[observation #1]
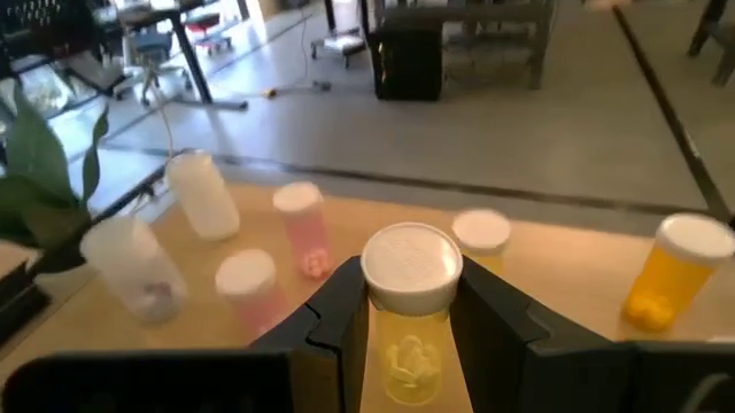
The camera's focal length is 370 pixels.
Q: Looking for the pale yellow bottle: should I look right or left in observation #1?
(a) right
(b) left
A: a
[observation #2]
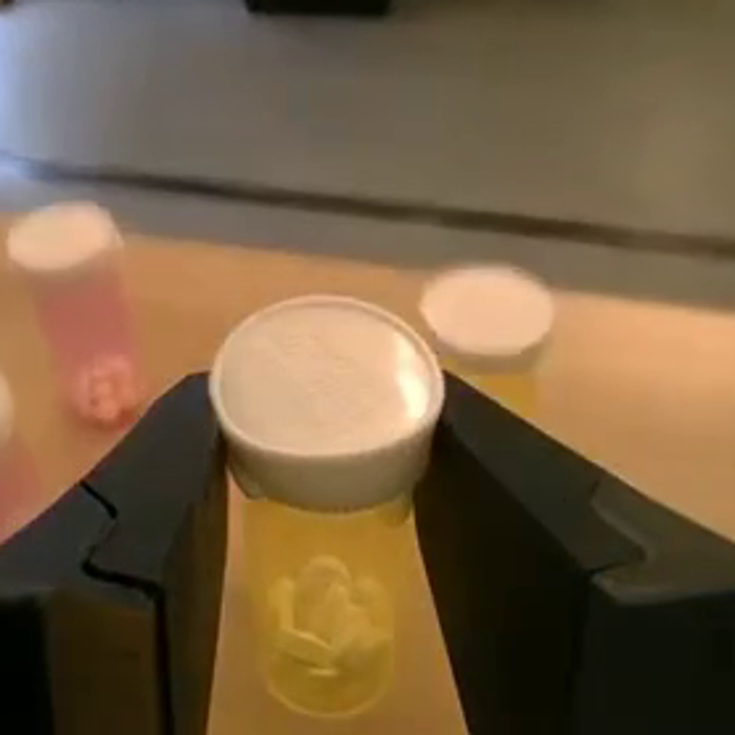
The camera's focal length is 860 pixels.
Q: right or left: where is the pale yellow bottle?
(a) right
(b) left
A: a
